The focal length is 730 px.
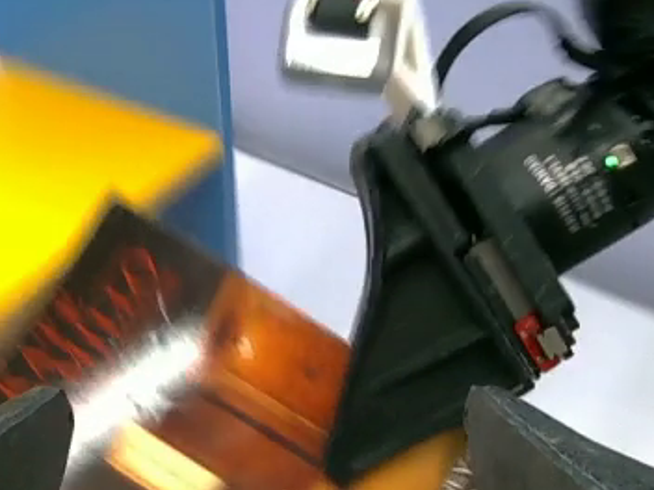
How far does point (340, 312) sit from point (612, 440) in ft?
0.88

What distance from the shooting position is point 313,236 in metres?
0.80

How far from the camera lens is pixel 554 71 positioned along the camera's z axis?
71.3 cm

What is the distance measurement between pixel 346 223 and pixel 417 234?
1.923ft

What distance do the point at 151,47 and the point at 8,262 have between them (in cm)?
17.2

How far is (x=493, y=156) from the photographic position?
0.24 m

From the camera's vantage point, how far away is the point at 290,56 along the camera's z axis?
0.26m

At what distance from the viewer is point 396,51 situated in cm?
25.3

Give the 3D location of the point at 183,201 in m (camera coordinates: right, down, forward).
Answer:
(-0.100, -0.030, 0.506)

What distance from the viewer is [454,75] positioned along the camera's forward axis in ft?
2.54

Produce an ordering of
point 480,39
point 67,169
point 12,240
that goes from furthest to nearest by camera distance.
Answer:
point 480,39
point 67,169
point 12,240

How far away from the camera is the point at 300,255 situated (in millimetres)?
779

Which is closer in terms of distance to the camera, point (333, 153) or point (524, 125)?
point (524, 125)

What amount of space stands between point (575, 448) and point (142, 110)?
42.5 centimetres

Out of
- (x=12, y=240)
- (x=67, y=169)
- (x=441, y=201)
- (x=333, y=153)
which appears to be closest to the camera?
(x=441, y=201)

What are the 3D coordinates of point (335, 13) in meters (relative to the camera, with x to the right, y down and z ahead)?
(0.003, -0.078, 0.257)

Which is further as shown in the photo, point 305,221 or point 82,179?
point 305,221

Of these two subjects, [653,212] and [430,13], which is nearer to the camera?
[653,212]

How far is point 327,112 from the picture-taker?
0.90 m

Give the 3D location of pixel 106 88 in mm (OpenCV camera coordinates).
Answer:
(-146, -103, 487)

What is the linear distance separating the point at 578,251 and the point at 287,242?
56.1 centimetres

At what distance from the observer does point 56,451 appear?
135 millimetres

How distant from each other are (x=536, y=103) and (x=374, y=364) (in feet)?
0.34
